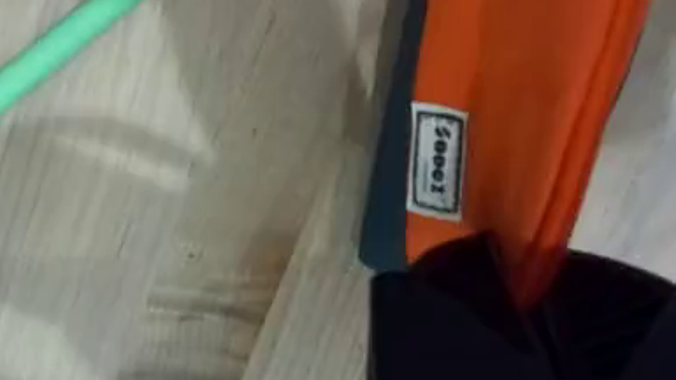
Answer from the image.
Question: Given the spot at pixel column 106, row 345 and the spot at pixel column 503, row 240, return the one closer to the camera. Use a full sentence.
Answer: Between the spot at pixel column 503, row 240 and the spot at pixel column 106, row 345, the nearer to the camera turns out to be the spot at pixel column 503, row 240.

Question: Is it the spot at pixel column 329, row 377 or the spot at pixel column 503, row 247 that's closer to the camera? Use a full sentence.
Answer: Of the two, the spot at pixel column 329, row 377 and the spot at pixel column 503, row 247, the one nearest the camera is the spot at pixel column 503, row 247.

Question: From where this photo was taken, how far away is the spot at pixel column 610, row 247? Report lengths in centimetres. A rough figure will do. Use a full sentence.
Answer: In camera coordinates, the spot at pixel column 610, row 247 has a depth of 29 centimeters.

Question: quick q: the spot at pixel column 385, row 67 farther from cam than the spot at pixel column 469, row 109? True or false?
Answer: true

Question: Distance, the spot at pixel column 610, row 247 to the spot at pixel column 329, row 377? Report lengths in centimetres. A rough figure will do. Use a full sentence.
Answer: The distance from the spot at pixel column 610, row 247 to the spot at pixel column 329, row 377 is 14 centimeters.

